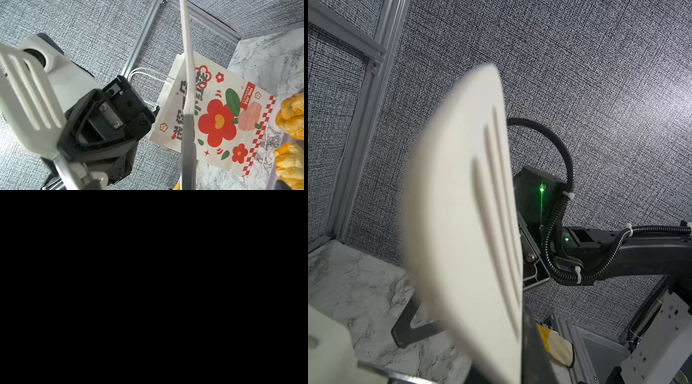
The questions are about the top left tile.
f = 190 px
Q: Find the depth of the white flowered paper bag at (218, 120). Use cm.
A: 43.7 cm
Q: Which one is more distant from the lens: the spot at pixel (106, 161) or the spot at pixel (51, 70)?
A: the spot at pixel (51, 70)
Q: How far away from the viewer does the spot at pixel (137, 48) sit in cm?
A: 80.1 cm
Q: From where this photo was taken, how far away is the spot at pixel (80, 17) in cm?
A: 79.9 cm
Q: Which is closer: the spot at pixel (111, 189), the spot at pixel (210, 84)?
A: the spot at pixel (210, 84)
Q: Let me know whether the spot at pixel (11, 35) is farther from the camera than 51 cm. Return a boolean.
A: true
